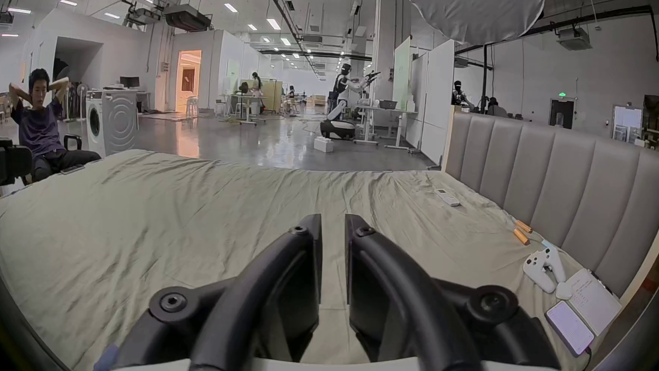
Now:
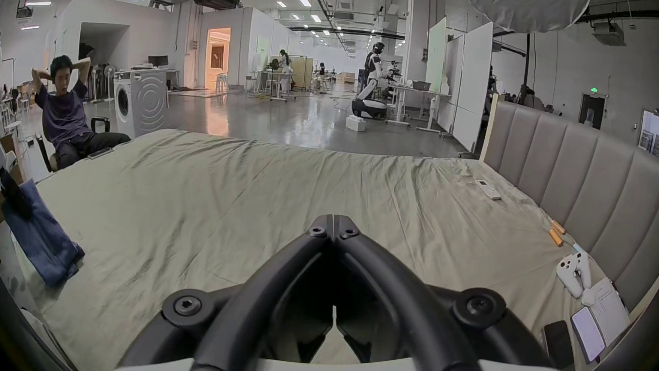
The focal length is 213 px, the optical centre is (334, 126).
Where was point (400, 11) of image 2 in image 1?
[367, 32]
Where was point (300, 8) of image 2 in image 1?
[270, 31]
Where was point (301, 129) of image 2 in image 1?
[272, 152]
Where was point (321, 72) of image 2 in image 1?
[291, 95]
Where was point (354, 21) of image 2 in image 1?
[323, 44]
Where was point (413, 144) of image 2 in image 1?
[381, 162]
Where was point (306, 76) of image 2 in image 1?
[276, 99]
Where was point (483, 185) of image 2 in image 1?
[442, 193]
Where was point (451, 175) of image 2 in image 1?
[409, 186]
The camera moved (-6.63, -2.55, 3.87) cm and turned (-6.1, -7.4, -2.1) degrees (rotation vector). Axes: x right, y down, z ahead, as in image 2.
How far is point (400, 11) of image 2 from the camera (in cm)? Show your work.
Match in image 1: (367, 32)
Lens distortion: too large to triangulate
Estimated depth ≈ 637.2 cm
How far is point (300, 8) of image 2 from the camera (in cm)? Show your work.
Match in image 1: (270, 31)
Lens distortion: too large to triangulate
Estimated depth ≈ 711.5 cm
